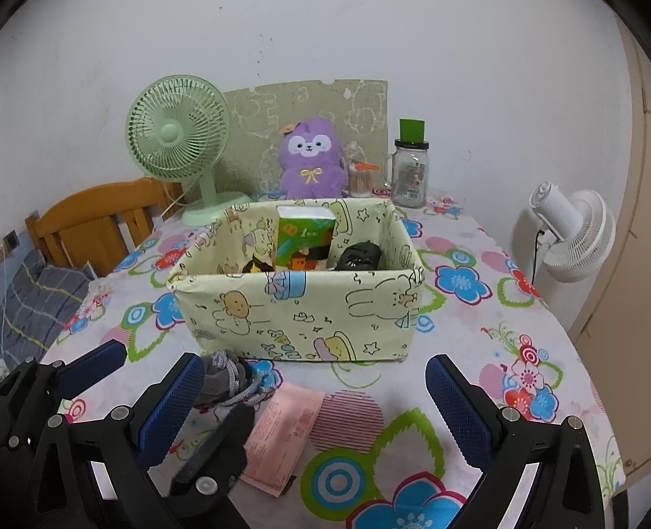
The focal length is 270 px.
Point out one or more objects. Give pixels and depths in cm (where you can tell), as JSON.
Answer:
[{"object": "green fan", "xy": [182, 143], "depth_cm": 39.5}, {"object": "bench", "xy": [469, 330], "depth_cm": 24.9}, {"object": "flowered table", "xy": [460, 282], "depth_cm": 32.0}, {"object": "glass jar", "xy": [410, 174]}, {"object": "purple plush", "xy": [313, 161], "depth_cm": 52.1}, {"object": "flat pink packet", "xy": [287, 430], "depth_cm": 16.7}]

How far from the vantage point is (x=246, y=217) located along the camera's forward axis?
31.2 centimetres

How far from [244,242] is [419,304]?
22.9cm

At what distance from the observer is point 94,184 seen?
619 millimetres

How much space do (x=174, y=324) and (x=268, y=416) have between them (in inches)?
6.85

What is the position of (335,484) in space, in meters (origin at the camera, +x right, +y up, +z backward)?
(0.009, -0.149, -0.137)

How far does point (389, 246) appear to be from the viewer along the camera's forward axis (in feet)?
0.852

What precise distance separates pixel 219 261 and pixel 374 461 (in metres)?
0.234

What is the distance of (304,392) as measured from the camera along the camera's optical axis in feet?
0.662

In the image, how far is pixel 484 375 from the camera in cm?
20.0

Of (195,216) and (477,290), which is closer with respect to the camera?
(477,290)

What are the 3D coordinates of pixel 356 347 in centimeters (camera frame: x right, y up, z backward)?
(2.6, -6.8, -21.3)

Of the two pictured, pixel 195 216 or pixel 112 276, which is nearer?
pixel 112 276

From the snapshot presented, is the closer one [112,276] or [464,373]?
[464,373]

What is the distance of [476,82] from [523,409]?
2.334 feet

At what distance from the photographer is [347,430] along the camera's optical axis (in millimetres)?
174

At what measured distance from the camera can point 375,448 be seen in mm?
159

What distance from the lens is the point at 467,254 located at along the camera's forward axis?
37.9cm
